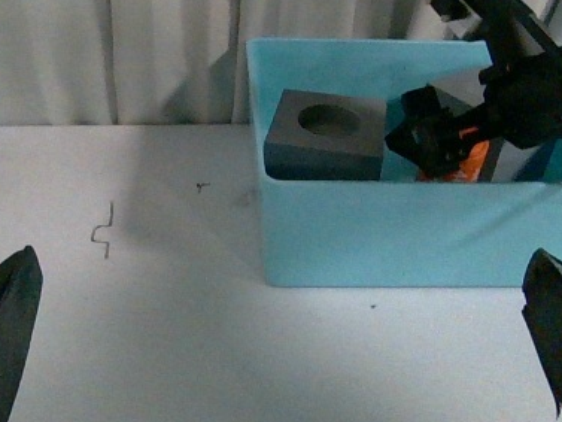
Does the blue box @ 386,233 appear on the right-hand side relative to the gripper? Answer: Yes.
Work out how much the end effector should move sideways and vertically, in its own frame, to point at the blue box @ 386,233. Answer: Right: 10.8 centimetres and down: 19.2 centimetres.
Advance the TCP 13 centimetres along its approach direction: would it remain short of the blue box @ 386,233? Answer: Yes.
